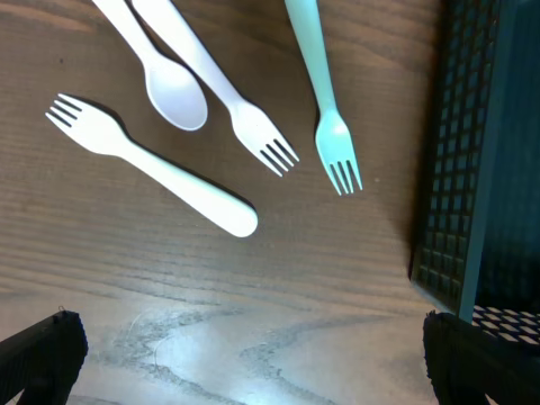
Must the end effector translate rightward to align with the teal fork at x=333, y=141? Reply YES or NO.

YES.

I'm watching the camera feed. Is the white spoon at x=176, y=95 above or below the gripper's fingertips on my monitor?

Above.

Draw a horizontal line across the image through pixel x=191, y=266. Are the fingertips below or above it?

Below.

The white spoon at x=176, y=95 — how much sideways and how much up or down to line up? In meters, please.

0.049 m to the left / 0.029 m up.

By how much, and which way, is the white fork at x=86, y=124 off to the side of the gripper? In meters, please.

0.109 m to the left.

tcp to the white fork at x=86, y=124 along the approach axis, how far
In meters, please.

Approximately 0.171 m.

